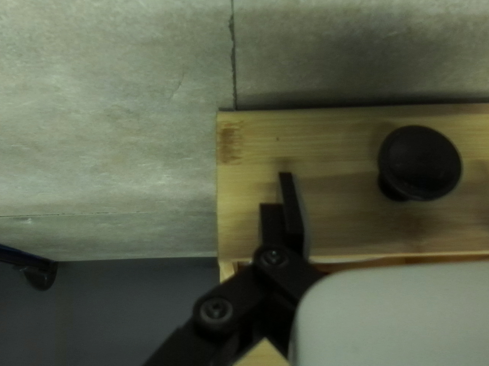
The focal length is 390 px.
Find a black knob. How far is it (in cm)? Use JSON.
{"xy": [419, 162], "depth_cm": 15.8}
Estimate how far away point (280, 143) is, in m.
0.175
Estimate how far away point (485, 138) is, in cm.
17.7
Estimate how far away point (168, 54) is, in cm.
14.9
